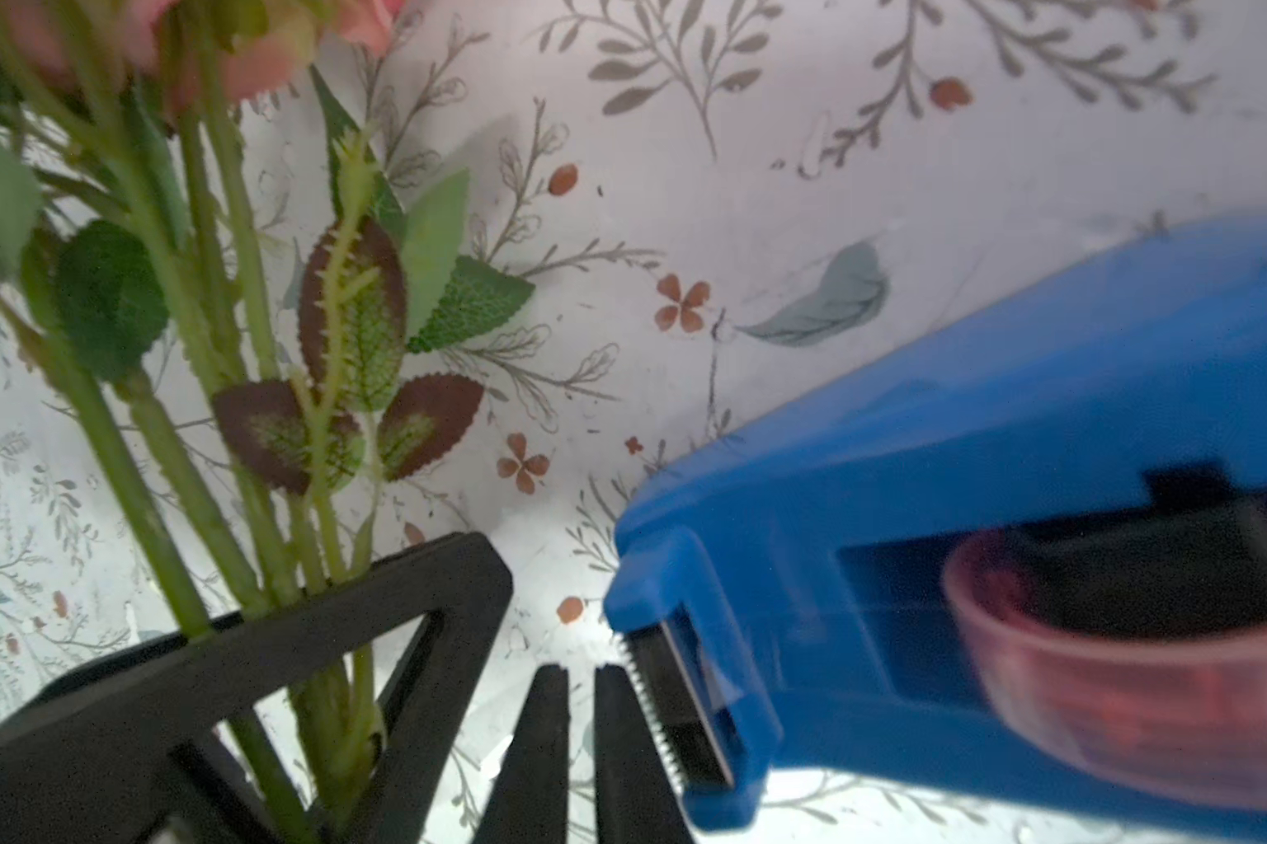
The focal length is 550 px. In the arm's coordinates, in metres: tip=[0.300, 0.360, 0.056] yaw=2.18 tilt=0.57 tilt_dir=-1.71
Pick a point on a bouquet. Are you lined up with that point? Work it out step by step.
Bouquet: at (355, 321)
Where the gripper would land: (656, 603)
Offset right in the picture ≈ -0.047 m
Offset up in the picture ≈ 0.061 m
Picture right, in the arm's axes = (cos(yaw), sin(yaw)) = (cos(2.18), sin(2.18)) = (-0.572, 0.820)
Picture up, in the arm's axes = (-sin(yaw), cos(yaw)) = (-0.820, -0.572)
Move = offset right × picture right + offset up × picture up = -0.047 × (-0.572, 0.820) + 0.061 × (-0.820, -0.572) = (-0.023, -0.073) m
Goal = tip + move = (0.300, 0.360) + (-0.023, -0.073) = (0.277, 0.287) m
Length of the move = √((-0.023)² + (-0.073)²) = 0.077 m
Lined up (within 0.02 m)? 0.077 ≥ 0.02, so no
